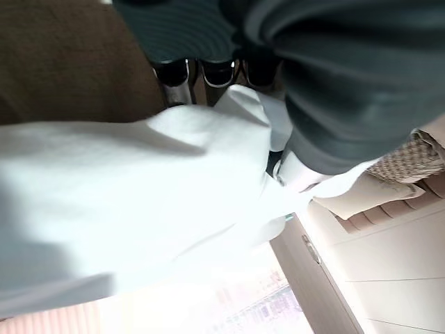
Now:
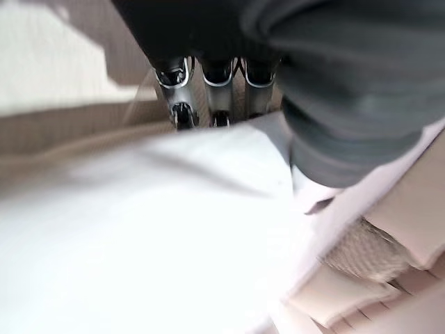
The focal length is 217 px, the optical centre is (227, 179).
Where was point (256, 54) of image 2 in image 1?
on the gripper
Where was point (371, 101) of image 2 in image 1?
on the gripper
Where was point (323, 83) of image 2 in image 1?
on the gripper
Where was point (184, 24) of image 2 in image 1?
on the gripper
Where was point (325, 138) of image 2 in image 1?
on the gripper
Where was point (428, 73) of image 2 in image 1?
on the gripper
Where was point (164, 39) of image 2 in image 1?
on the gripper
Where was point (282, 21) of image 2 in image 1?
on the gripper
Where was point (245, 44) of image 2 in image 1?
on the gripper
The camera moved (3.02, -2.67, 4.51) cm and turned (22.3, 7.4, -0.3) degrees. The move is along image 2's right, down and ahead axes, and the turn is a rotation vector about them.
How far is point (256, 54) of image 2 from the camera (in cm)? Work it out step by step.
Same point in image 1: it moves with the camera, so can't triangulate
Depth by eye: about 8.2 cm
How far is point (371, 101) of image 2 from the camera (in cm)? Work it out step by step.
Same point in image 1: it moves with the camera, so can't triangulate
Depth by eye: about 6.9 cm
